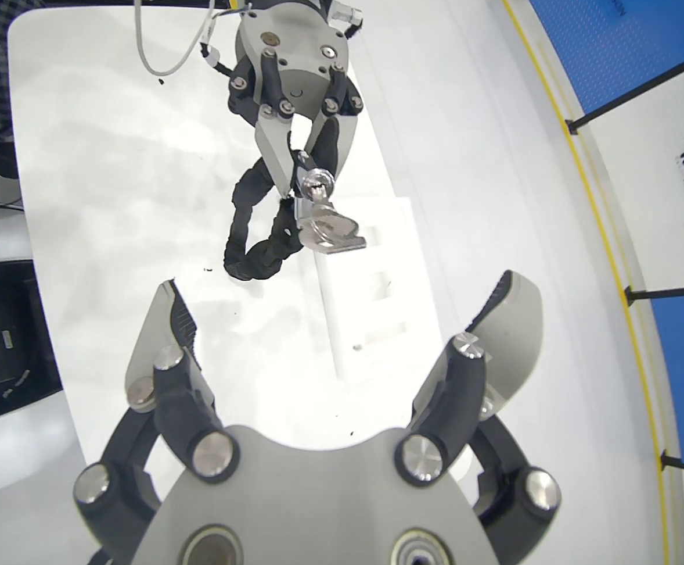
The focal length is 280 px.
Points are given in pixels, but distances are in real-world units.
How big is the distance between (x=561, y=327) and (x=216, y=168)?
214.1 centimetres

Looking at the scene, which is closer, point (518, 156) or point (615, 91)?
point (518, 156)

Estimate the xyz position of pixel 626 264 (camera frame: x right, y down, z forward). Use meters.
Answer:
(2.417, -0.141, 2.277)

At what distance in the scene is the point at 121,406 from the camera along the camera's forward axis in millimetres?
353

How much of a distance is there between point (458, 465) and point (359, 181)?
23.63 inches

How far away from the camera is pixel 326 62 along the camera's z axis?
17.7 cm

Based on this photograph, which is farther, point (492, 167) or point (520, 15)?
point (520, 15)

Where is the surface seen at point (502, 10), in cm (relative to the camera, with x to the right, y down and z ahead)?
(138.7, -231.1, 210.0)

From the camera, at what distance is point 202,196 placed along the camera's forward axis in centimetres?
42.0

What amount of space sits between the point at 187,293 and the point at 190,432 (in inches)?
15.33

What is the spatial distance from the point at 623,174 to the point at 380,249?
9.886ft

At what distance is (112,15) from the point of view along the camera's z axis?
0.38m

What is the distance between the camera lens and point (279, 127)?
166mm

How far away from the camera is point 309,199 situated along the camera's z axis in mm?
159

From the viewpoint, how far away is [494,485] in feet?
0.25

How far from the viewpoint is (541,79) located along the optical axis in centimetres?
217.4

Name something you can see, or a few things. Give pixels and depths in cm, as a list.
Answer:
- white foam tray [371,294]: 49.4 cm
- lock cylinder [314,180]: 15.8 cm

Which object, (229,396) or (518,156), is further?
(518,156)
